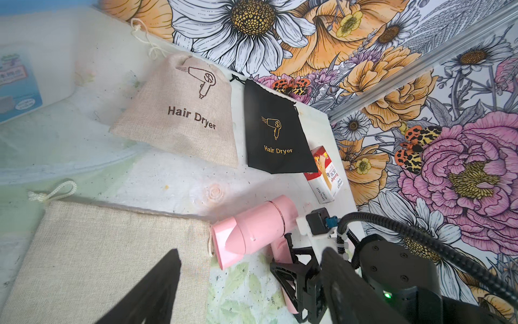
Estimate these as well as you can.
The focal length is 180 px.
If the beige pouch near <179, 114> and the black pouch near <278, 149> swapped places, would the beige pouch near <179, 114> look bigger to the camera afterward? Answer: no
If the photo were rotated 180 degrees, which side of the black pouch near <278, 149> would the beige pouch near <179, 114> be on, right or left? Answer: right
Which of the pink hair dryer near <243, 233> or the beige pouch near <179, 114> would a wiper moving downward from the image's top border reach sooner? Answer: the beige pouch
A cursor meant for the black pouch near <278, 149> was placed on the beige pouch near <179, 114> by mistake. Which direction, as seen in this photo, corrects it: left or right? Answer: right
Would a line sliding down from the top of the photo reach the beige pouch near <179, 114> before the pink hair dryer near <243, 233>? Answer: yes
